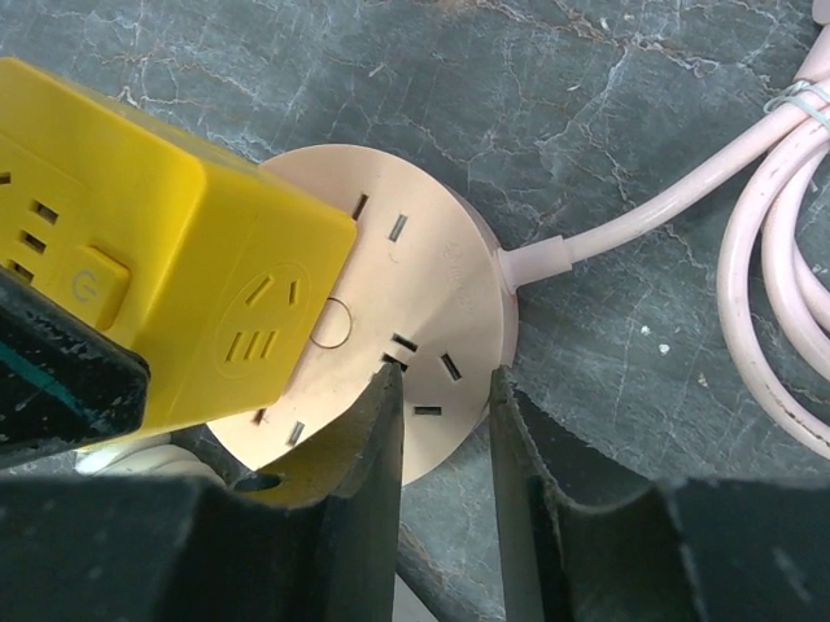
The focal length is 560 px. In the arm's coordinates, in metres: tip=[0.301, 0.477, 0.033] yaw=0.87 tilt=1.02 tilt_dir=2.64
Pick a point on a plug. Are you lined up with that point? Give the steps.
Plug: at (180, 249)
Going straight down, the gripper lands at: (449, 375)
Offset right in the picture: about -0.029 m
Offset up in the picture: about 0.023 m
Picture right, in the arm's axes = (cos(yaw), sin(yaw)) = (cos(0.87), sin(0.87)) = (0.645, 0.764)
Picture up, in the arm's axes = (-sin(yaw), cos(yaw)) = (-0.764, 0.645)
Move = offset right * picture right + offset up * picture up = -0.029 * (0.645, 0.764) + 0.023 * (-0.764, 0.645) = (-0.036, -0.007) m
Target = tip + move = (0.301, 0.477) + (-0.036, -0.007) = (0.265, 0.470) m
Distance to move = sqrt((-0.036)^2 + (-0.007)^2) = 0.037 m
Lined up (within 0.02 m)? 0.037 >= 0.02, so no
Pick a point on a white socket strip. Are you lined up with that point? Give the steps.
White socket strip: at (422, 311)
Going straight down, the gripper lands at: (449, 375)
Offset right in the picture: about -0.007 m
Offset up in the picture: about 0.018 m
Picture right, in the arm's axes = (cos(yaw), sin(yaw)) = (cos(0.87), sin(0.87)) = (0.645, 0.764)
Picture up, in the arm's axes = (-sin(yaw), cos(yaw)) = (-0.764, 0.645)
Move = offset right * picture right + offset up * picture up = -0.007 * (0.645, 0.764) + 0.018 * (-0.764, 0.645) = (-0.018, 0.006) m
Target = tip + move = (0.301, 0.477) + (-0.018, 0.006) = (0.283, 0.483) m
Distance to move = sqrt((-0.018)^2 + 0.006^2) = 0.019 m
Lined up (within 0.02 m)? 0.019 < 0.02, so yes
